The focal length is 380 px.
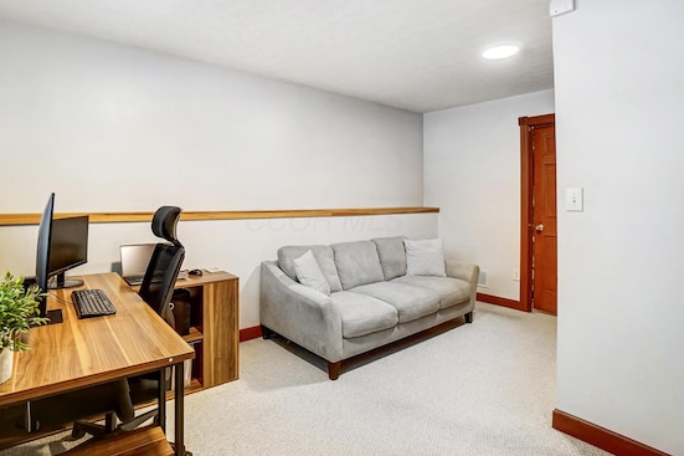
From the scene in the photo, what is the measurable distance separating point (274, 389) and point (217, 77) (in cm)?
252

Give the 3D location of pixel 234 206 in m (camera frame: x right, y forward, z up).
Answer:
(-0.97, 3.32, 0.19)

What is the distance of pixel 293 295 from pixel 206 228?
0.91 meters

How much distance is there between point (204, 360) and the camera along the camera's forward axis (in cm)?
248

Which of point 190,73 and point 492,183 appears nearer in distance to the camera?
point 190,73

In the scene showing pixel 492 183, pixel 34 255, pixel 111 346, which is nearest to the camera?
pixel 111 346

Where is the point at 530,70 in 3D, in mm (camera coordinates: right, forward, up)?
(1665, 3406, 1400)

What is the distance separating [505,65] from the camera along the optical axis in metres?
3.26

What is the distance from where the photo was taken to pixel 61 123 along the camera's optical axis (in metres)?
2.46

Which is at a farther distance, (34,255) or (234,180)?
(234,180)

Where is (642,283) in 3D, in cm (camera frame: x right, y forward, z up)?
(138, 183, -26)

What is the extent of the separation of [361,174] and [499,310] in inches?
85.9

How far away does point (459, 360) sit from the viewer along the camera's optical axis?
9.95ft

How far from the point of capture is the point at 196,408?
2.26 metres

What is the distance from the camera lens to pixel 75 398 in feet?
4.92

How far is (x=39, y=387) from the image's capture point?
1.01m

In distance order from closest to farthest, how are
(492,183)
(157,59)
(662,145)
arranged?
(662,145), (157,59), (492,183)

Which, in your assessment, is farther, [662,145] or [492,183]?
[492,183]

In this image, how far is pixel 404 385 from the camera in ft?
8.57

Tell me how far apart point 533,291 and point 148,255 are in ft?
12.8

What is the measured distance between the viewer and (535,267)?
4.31m

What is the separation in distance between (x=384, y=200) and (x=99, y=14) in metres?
3.29

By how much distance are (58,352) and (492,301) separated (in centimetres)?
435
